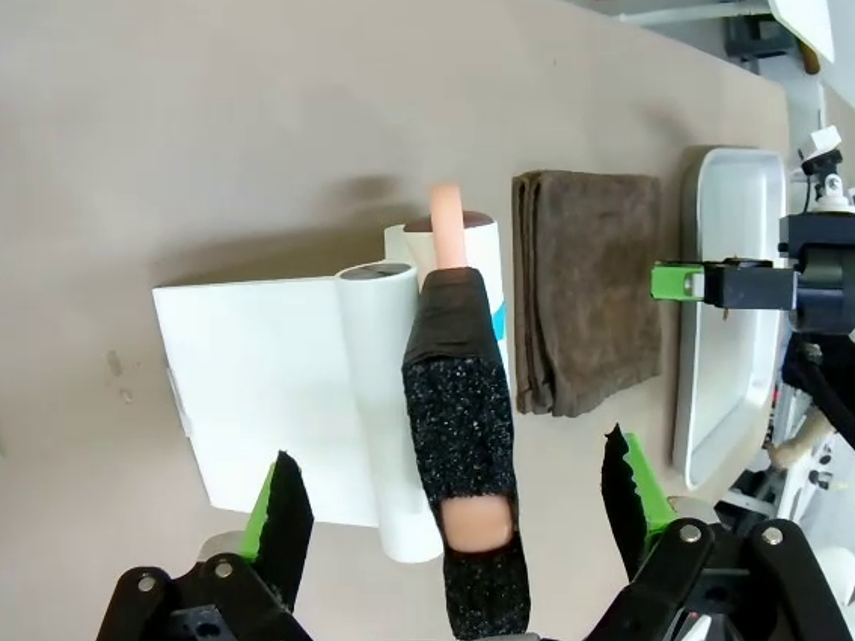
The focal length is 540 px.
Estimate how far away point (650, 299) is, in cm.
42.0
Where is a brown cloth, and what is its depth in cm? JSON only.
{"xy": [585, 228], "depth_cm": 35.5}
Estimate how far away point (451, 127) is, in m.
0.278
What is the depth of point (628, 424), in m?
0.457
